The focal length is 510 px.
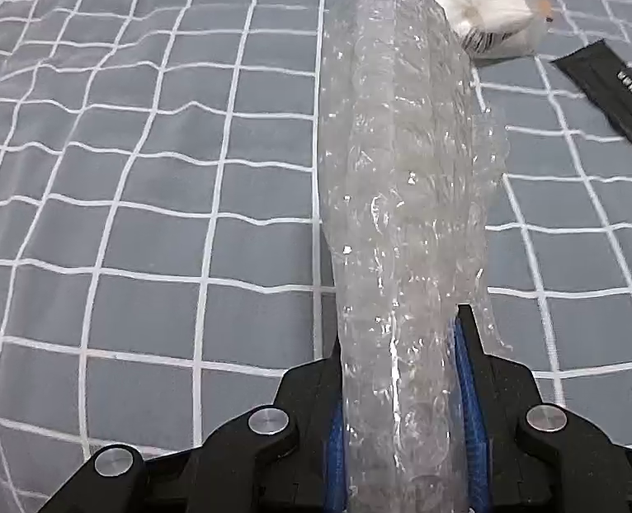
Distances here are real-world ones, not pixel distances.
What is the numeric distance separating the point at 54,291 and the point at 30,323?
19mm

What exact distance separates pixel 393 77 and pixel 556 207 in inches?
6.35

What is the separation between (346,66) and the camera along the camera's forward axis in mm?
117

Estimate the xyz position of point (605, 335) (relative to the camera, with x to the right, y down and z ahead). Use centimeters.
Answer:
(12.3, 3.7, 19.3)

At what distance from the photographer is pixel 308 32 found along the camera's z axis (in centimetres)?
31.0

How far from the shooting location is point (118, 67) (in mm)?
292

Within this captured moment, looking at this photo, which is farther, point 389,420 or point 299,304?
point 299,304

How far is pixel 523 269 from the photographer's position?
21.2 cm

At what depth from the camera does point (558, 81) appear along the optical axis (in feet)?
0.954

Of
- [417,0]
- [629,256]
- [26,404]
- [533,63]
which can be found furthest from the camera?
[533,63]

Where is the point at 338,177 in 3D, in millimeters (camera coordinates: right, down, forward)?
(5, -16, 105)

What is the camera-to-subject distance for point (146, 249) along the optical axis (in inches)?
8.59

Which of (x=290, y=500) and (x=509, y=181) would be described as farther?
(x=509, y=181)

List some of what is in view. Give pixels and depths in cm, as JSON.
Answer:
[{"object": "bed", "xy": [79, 161], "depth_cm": 24.6}]

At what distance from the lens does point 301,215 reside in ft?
0.766

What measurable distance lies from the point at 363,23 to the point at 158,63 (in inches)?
8.44

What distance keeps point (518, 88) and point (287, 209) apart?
16.9 centimetres

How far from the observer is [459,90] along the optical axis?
4.86 inches
